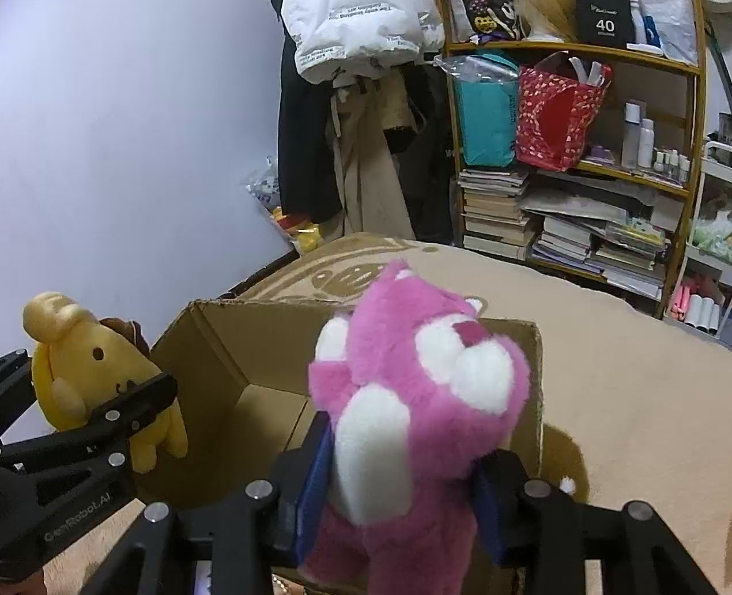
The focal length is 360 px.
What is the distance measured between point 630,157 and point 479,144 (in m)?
0.427

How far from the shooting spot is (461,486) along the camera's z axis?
0.086m

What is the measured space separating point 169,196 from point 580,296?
3.695ft

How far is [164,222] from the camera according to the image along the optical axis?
3.277ft

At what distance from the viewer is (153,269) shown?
1020 millimetres

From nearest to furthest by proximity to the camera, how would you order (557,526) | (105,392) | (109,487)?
(557,526)
(109,487)
(105,392)

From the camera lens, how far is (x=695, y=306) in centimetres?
67.2

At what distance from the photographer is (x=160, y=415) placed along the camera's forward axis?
157 millimetres

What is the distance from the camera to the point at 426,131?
1.052 meters

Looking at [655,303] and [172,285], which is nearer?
[655,303]

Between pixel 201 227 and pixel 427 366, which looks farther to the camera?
pixel 201 227

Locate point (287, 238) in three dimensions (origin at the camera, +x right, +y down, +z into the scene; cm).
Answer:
(-30.5, -22.8, 134.4)

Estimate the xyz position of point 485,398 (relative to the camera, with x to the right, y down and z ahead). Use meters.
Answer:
(0.031, 0.026, 0.086)

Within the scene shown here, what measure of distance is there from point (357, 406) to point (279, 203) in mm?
1108

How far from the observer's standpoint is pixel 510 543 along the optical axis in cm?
5.7

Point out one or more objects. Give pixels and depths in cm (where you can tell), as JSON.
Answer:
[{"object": "bookshelf", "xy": [580, 179], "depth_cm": 80.3}, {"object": "beige patterned rug", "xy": [655, 386], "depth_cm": 23.5}, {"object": "box", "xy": [234, 363], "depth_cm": 30.0}, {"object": "pink bear plush", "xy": [419, 438], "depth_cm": 8.7}, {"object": "white cart", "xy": [730, 219]}]

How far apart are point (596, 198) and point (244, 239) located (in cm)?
115.1

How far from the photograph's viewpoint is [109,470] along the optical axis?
9.2 centimetres
